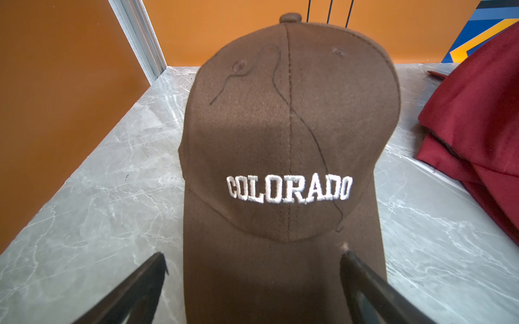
How far must the arm move sideways so the gripper is aligned with the brown cap located at 292,109?
Right 0.7 inches.

how far forward along the gripper's pointing direction is the brown cap located at 292,109 relative to the finger tips
About 1.0 inches.

